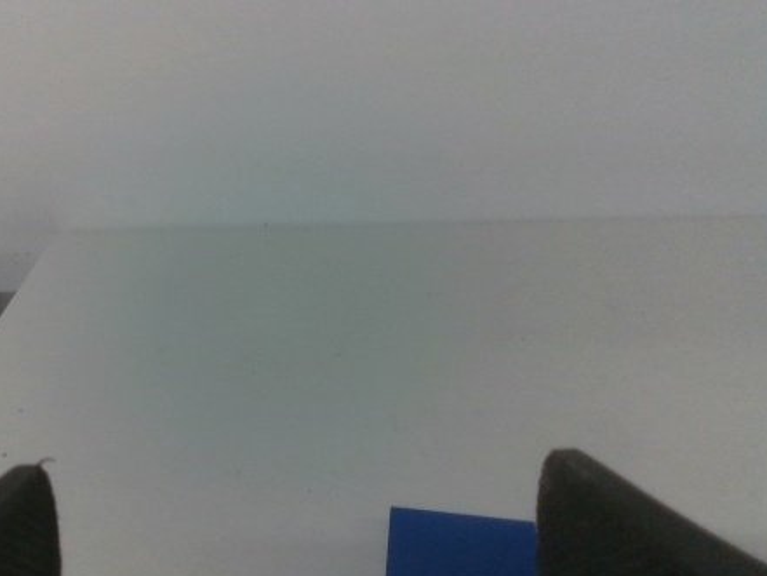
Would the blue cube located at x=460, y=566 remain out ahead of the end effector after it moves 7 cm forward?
Yes
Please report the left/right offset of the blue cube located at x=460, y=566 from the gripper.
Close to 6.0 cm right.
